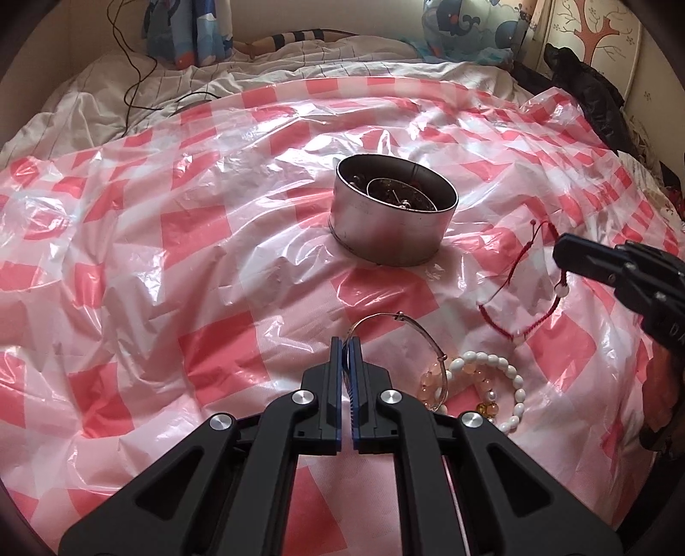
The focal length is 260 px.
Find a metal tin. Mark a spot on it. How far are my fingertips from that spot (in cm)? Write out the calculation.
Where the fingertips would meet: at (339, 347), depth ≈ 13.1 cm
Metal tin: at (391, 222), depth ≈ 16.6 cm
Ahead = object depth - fingertip depth = 16.6 - 13.1 = 3.5 cm
Right of the fingertips ≈ 3.4 cm
Down from the fingertips ≈ -7.2 cm
Straight-line distance = √(ahead² + right² + down²) = √(3.5² + 3.4² + (-7.2)²) = 8.7 cm
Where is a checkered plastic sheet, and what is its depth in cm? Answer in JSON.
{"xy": [171, 256], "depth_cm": 16.0}
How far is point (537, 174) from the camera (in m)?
0.255
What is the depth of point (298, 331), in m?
0.151
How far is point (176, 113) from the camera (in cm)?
36.0
